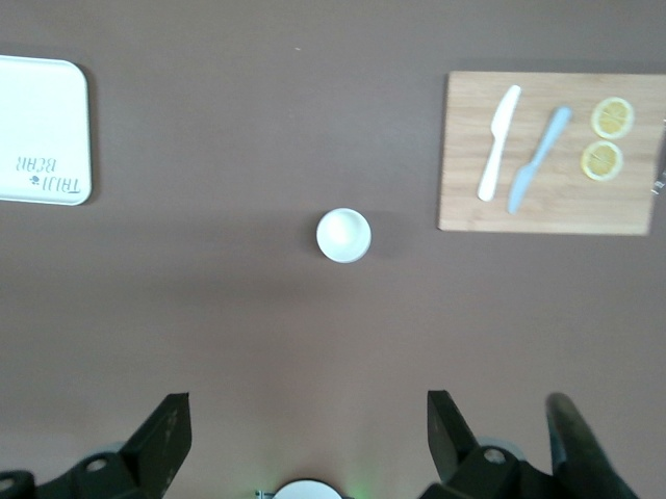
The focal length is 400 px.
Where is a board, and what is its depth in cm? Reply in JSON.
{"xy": [548, 152], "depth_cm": 62.2}
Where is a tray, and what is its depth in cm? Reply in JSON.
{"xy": [43, 131], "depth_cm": 63.4}
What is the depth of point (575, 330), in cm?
68.2
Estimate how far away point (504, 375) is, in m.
0.701
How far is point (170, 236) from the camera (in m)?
0.667
